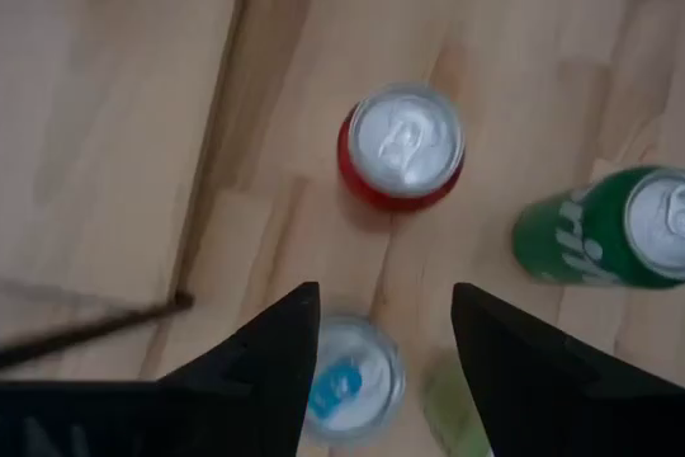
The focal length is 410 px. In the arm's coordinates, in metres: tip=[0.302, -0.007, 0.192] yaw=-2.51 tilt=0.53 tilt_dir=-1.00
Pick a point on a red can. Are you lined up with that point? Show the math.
Red can: at (401, 139)
Where the gripper would land: (356, 305)
Offset right in the picture ≈ 0.015 m
Offset up in the picture ≈ 0.076 m
Picture right, in the arm's axes = (cos(yaw), sin(yaw)) = (cos(-2.51), sin(-2.51)) = (-0.807, -0.590)
Picture up, in the arm's axes = (-sin(yaw), cos(yaw)) = (0.590, -0.807)
Move = offset right * picture right + offset up * picture up = 0.015 * (-0.807, -0.590) + 0.076 * (0.590, -0.807) = (0.033, -0.070) m
Target = tip + move = (0.302, -0.007) + (0.033, -0.070) = (0.335, -0.077) m
Length of the move = sqrt(0.033^2 + (-0.070)^2) = 0.077 m
Lined up (within 0.02 m)? 0.077 >= 0.02, so no
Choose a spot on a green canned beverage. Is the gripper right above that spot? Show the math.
Green canned beverage: at (643, 230)
Where the gripper would land: (356, 305)
Offset right in the picture ≈ 0.128 m
Offset up in the picture ≈ 0.034 m
Picture right, in the arm's axes = (cos(yaw), sin(yaw)) = (cos(-2.51), sin(-2.51)) = (-0.807, -0.590)
Picture up, in the arm's axes = (-sin(yaw), cos(yaw)) = (0.590, -0.807)
Move = offset right * picture right + offset up * picture up = 0.128 * (-0.807, -0.590) + 0.034 * (0.590, -0.807) = (-0.083, -0.103) m
Target = tip + move = (0.302, -0.007) + (-0.083, -0.103) = (0.219, -0.110) m
Length of the move = sqrt((-0.083)^2 + (-0.103)^2) = 0.132 m
Lined up (within 0.02 m)? 0.132 >= 0.02, so no
